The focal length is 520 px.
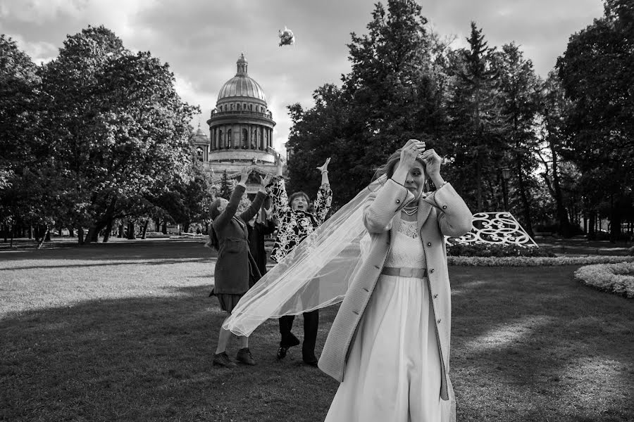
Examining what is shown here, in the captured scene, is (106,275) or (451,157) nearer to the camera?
(106,275)

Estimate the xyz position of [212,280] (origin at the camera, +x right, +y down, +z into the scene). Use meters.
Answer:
(-2.95, 1.98, 14.63)

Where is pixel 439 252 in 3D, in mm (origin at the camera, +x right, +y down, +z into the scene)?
(867, 292, 3678)

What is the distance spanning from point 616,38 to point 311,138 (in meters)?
17.1

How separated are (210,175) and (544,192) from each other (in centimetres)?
3781

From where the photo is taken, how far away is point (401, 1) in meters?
31.5

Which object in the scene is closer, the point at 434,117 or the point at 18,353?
the point at 18,353

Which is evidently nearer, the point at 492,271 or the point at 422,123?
the point at 492,271

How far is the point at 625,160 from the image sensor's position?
2795cm

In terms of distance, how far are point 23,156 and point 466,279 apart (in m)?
28.3

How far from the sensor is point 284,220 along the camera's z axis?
6738 mm

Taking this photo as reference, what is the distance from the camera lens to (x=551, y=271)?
16.6m

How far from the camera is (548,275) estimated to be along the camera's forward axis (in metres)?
15.4

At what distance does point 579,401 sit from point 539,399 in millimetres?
351

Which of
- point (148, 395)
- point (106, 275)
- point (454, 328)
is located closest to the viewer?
point (148, 395)

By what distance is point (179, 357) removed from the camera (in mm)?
6523

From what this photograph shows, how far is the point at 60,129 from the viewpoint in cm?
3081

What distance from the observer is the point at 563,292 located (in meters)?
12.1

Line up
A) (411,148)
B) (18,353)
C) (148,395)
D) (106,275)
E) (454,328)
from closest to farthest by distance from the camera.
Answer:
(411,148) → (148,395) → (18,353) → (454,328) → (106,275)

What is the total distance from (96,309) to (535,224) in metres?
67.1

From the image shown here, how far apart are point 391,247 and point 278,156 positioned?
367 cm

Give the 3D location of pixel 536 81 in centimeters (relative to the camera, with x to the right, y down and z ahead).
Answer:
(1717, -1012, 4056)

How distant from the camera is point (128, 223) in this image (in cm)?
6016
